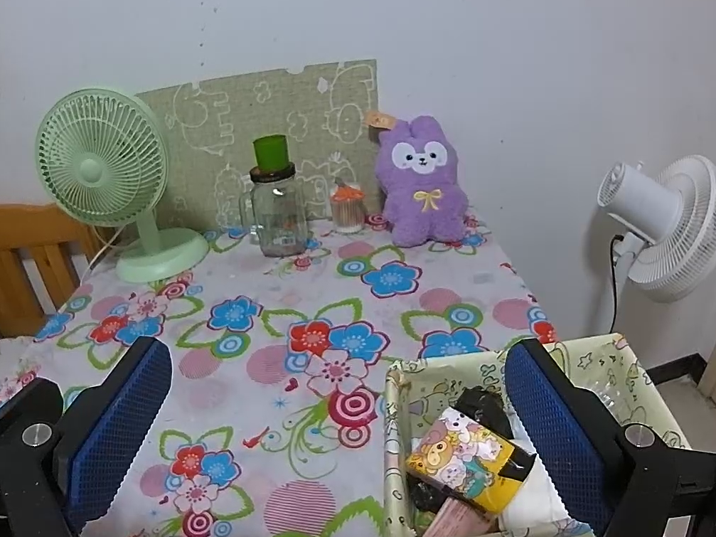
Query: If a robot told to pick up whichever of the white fan or the purple plush rabbit is on the right grabbed the wrong one, which did it grab?
Result: the purple plush rabbit
Query: Suppose the left side of the image were blacked out. Would the white fan be hidden?
Result: no
